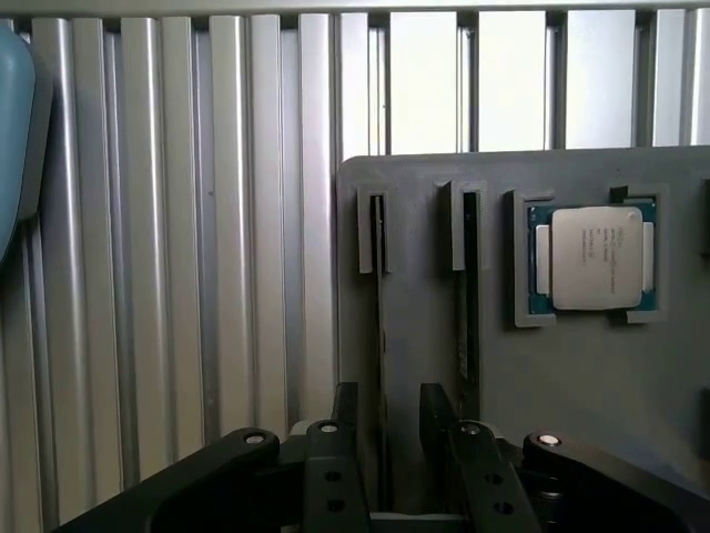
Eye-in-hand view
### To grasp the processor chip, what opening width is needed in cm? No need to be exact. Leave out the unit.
4

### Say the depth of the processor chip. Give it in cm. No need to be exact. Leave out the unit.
18

